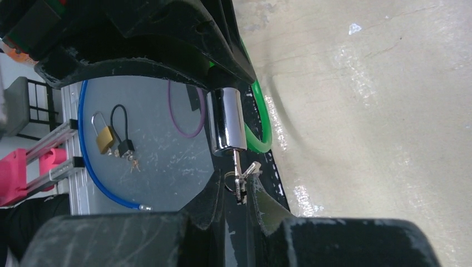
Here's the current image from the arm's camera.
**Roughly where is the cylinder relative to the camera, in inches? Use x right, y down, z forward for the axes and give x, y, z.**
-0.4, -0.9, 5.9

**Give the position of the padlock in the camera frame (x right, y down, z forward), in inches.**
-12.9, 0.1, 22.9

